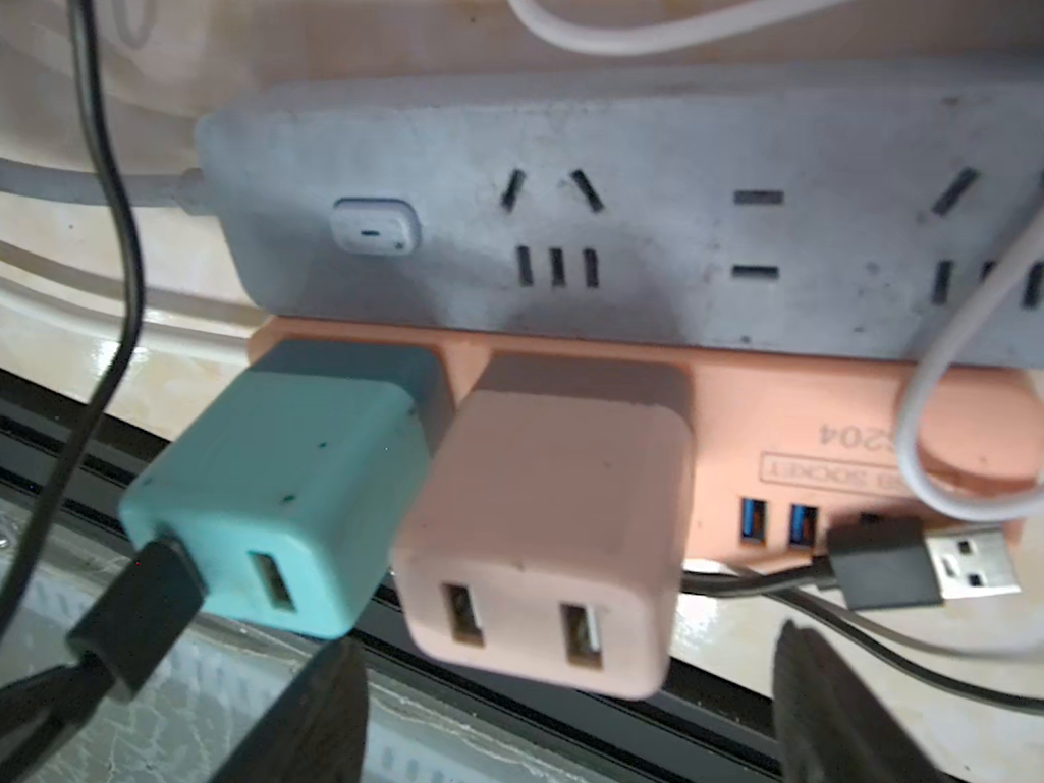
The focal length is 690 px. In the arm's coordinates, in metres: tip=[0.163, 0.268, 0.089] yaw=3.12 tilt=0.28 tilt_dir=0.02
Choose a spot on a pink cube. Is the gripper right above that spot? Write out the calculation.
Pink cube: at (540, 538)
Spot straight below the gripper: (583, 646)
Offset right in the image ≈ -0.007 m
Offset up in the image ≈ 0.015 m
Image right, in the arm's axes = (cos(yaw), sin(yaw)) = (cos(3.12), sin(3.12)) = (-1.000, 0.022)
Image up, in the arm's axes = (-sin(yaw), cos(yaw)) = (-0.022, -1.000)
Move = offset right × image right + offset up × image up = -0.007 × (-1.000, 0.022) + 0.015 × (-0.022, -1.000) = (0.007, -0.015) m
Target = tip + move = (0.163, 0.268) + (0.007, -0.015) = (0.170, 0.253) m
Length of the move = √(0.007² + (-0.015)²) = 0.017 m
Lined up (within 0.02 m)? 0.017 < 0.02, so yes
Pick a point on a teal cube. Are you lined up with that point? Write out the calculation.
Teal cube: at (287, 505)
Spot straight below the gripper: (583, 646)
Offset right in the image ≈ -0.048 m
Offset up in the image ≈ 0.011 m
Image right, in the arm's axes = (cos(yaw), sin(yaw)) = (cos(3.12), sin(3.12)) = (-1.000, 0.022)
Image up, in the arm's axes = (-sin(yaw), cos(yaw)) = (-0.022, -1.000)
Move = offset right × image right + offset up × image up = -0.048 × (-1.000, 0.022) + 0.011 × (-0.022, -1.000) = (0.048, -0.012) m
Target = tip + move = (0.163, 0.268) + (0.048, -0.012) = (0.211, 0.256) m
Length of the move = √(0.048² + (-0.012)²) = 0.049 m
Lined up (within 0.02 m)? 0.049 ≥ 0.02, so no
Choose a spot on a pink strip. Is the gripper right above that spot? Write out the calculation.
Pink strip: at (829, 432)
Spot straight below the gripper: (583, 646)
Offset right in the image ≈ 0.035 m
Offset up in the image ≈ 0.010 m
Image right, in the arm's axes = (cos(yaw), sin(yaw)) = (cos(3.12), sin(3.12)) = (-1.000, 0.022)
Image up, in the arm's axes = (-sin(yaw), cos(yaw)) = (-0.022, -1.000)
Move = offset right × image right + offset up × image up = 0.035 × (-1.000, 0.022) + 0.010 × (-0.022, -1.000) = (-0.035, -0.009) m
Target = tip + move = (0.163, 0.268) + (-0.035, -0.009) = (0.128, 0.259) m
Length of the move = √((-0.035)² + (-0.009)²) = 0.036 m
Lined up (within 0.02 m)? 0.036 ≥ 0.02, so no
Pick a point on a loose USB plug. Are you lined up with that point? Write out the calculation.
Loose USB plug: at (935, 565)
Spot straight below the gripper: (583, 646)
Offset right in the image ≈ 0.056 m
Offset up in the image ≈ -0.009 m, after correcting for the viewing angle (in raw pixels, the point is above the landing spot)
Image right, in the arm's axes = (cos(yaw), sin(yaw)) = (cos(3.12), sin(3.12)) = (-1.000, 0.022)
Image up, in the arm's axes = (-sin(yaw), cos(yaw)) = (-0.022, -1.000)
Move = offset right × image right + offset up × image up = 0.056 × (-1.000, 0.022) + (-0.009) × (-0.022, -1.000) = (-0.056, 0.010) m
Target = tip + move = (0.163, 0.268) + (-0.056, 0.010) = (0.107, 0.278) m
Length of the move = √((-0.056)² + 0.010²) = 0.057 m
Lined up (within 0.02 m)? 0.057 ≥ 0.02, so no
